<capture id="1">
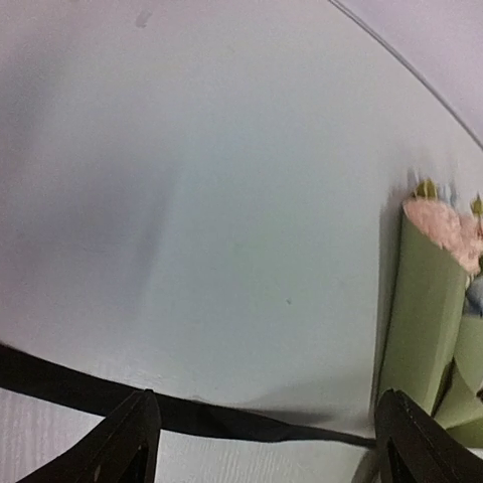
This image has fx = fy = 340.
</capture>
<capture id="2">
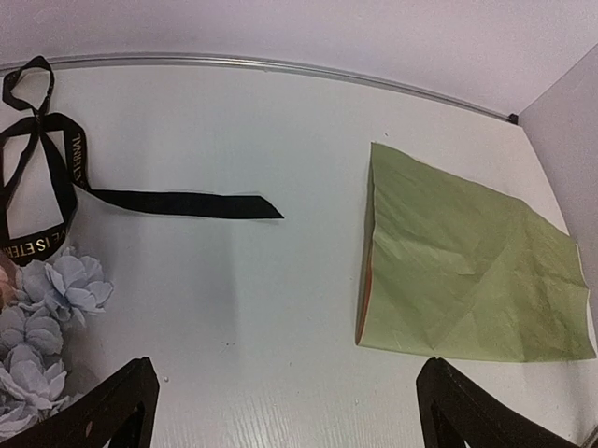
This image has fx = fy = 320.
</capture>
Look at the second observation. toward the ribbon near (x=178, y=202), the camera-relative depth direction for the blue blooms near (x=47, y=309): farther
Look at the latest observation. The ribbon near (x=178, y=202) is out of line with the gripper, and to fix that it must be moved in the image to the right.
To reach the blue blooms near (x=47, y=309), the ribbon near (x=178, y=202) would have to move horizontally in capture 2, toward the left.
